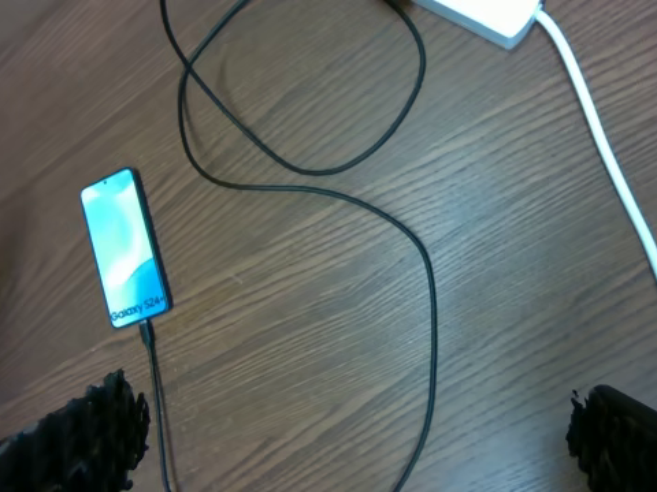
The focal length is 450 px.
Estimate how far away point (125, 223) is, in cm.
45.9
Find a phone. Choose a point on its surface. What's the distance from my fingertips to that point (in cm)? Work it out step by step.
Where the fingertips would meet: pixel (368, 407), depth ≈ 9.5 cm
Phone: pixel (114, 200), depth ≈ 46.4 cm
Forward = object depth - fingertip depth = 46.4 - 9.5 = 36.9 cm
Right of the fingertips ≈ -26.8 cm
Down from the fingertips ≈ -8.1 cm
Distance = √(forward² + right² + down²) = √(36.9² + (-26.8)² + (-8.1)²) = 46.3 cm
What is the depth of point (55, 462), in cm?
6.8
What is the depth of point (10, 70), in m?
0.525
